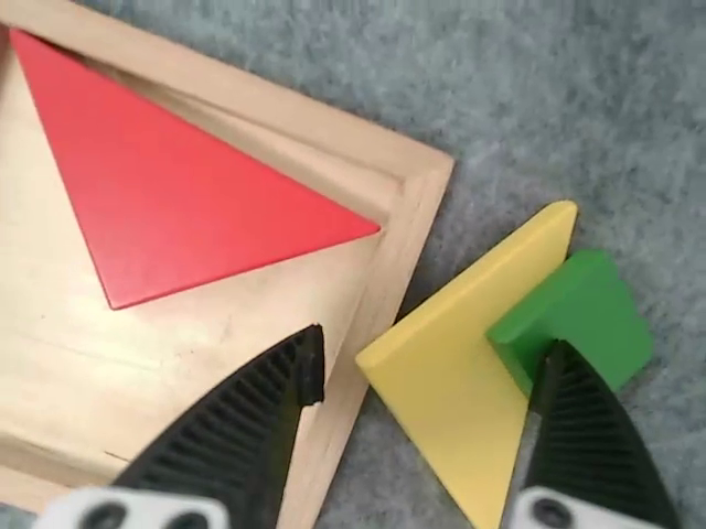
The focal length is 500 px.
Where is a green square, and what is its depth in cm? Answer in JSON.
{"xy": [581, 305], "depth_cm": 12.3}
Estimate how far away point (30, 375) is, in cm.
13.0
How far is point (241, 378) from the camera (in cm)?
10.2
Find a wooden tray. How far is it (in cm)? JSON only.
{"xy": [96, 377], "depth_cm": 13.1}
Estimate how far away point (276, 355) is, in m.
0.111
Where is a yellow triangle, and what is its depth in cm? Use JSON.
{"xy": [435, 369], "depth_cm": 12.3}
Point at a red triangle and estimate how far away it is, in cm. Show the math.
Location: (178, 209)
Edges: (105, 293), (196, 128)
Size in pixels = sqrt((196 - 105)^2 + (293 - 128)^2) = 188 px
Real size ≈ 4.6 cm
Depth = focal length * real size / size in pixels = 500 * 4.6 / 188 = 12.2 cm
